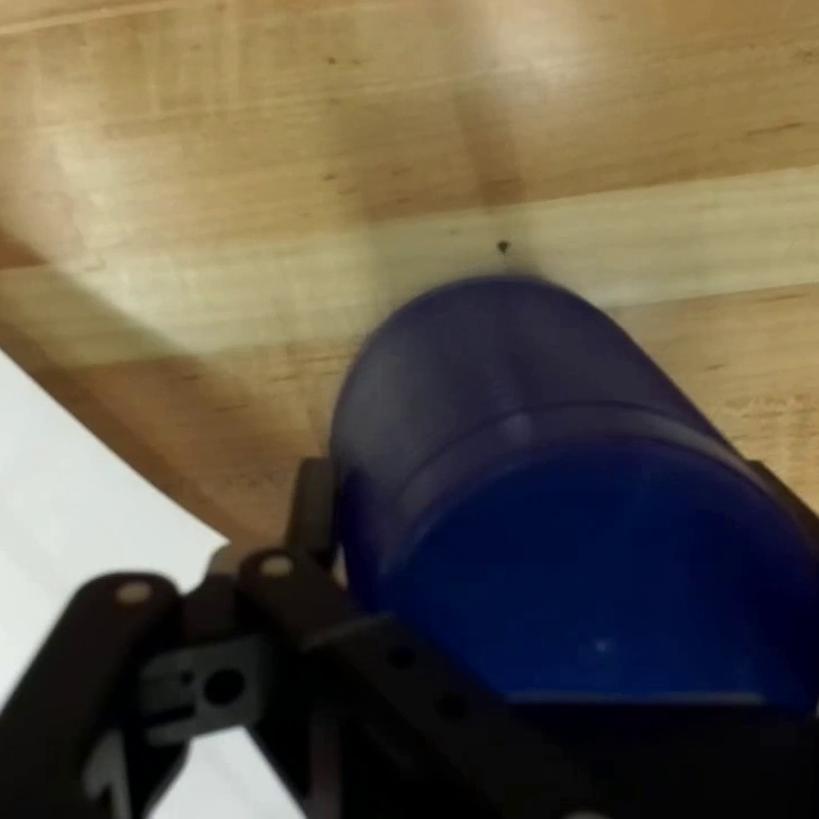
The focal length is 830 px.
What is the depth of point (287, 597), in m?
0.111
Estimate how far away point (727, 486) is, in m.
0.118
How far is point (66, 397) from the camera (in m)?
0.213
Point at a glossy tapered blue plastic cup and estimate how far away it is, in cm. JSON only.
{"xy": [567, 532], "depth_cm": 11.5}
